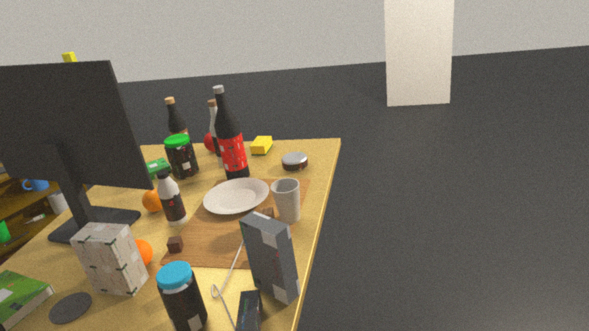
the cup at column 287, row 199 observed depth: 102 cm
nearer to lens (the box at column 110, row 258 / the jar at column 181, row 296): The jar
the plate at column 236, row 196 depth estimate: 122 cm
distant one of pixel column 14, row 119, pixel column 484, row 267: Pixel column 484, row 267
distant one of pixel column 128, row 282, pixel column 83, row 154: Pixel column 83, row 154
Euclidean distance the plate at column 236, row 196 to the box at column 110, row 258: 43 cm
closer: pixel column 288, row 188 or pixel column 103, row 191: Pixel column 288, row 188
